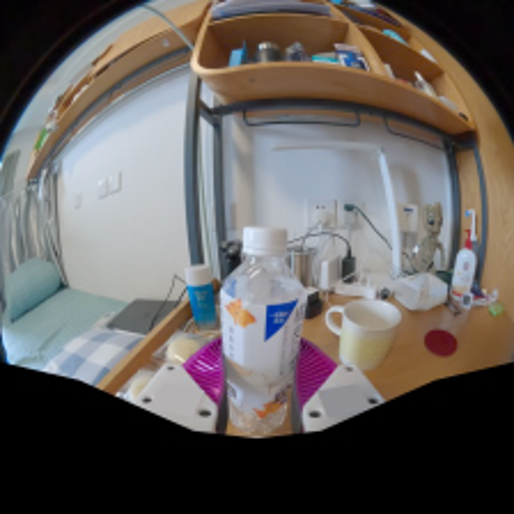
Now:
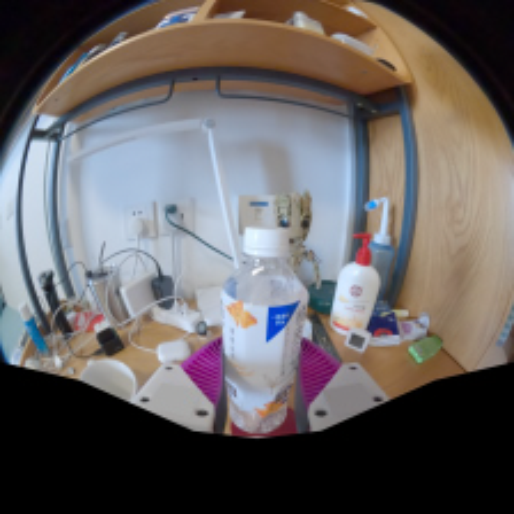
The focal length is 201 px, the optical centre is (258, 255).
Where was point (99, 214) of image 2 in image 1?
[280, 204]
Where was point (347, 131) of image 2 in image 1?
[444, 161]
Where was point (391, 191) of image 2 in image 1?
[473, 205]
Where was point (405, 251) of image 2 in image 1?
[483, 244]
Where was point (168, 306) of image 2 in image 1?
[351, 281]
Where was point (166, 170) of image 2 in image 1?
[343, 177]
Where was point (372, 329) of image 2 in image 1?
[473, 294]
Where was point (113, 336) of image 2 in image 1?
[318, 300]
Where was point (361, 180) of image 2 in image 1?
[456, 196]
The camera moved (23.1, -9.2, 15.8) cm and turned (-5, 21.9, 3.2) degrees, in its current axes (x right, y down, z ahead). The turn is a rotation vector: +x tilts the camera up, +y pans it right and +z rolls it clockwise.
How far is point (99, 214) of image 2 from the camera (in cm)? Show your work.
Match in image 1: (280, 204)
Lens distortion: too large to triangulate
Depth by eye ≈ 36.6 cm
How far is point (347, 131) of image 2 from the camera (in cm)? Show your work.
Match in image 1: (444, 161)
Lens distortion: too large to triangulate
Depth by eye ≈ 44.2 cm
